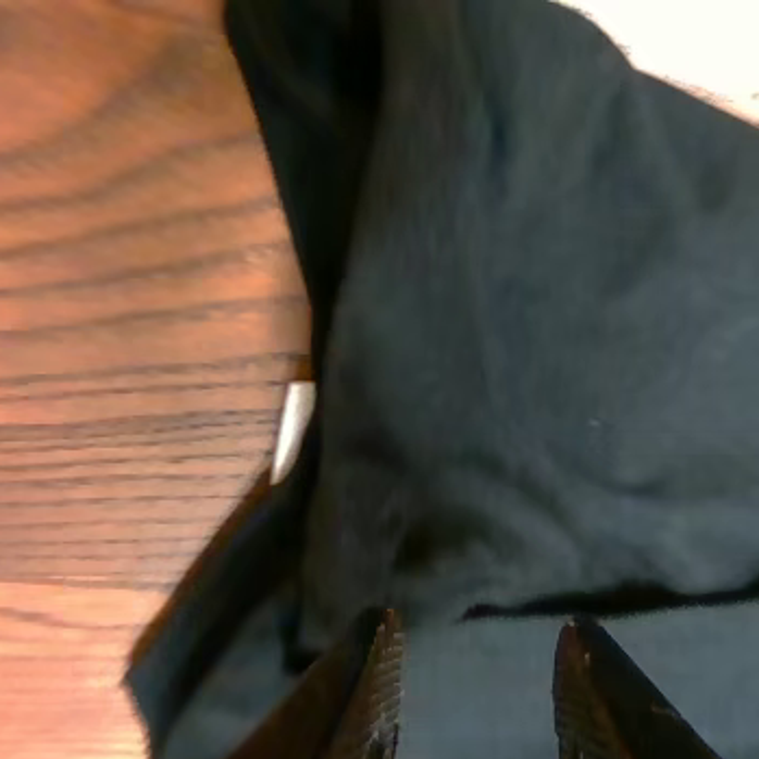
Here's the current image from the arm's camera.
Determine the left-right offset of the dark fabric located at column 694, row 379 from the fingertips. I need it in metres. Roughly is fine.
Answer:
Close to 0.05 metres right.
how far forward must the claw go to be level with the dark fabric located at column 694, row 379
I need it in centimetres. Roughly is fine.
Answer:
8 centimetres more.
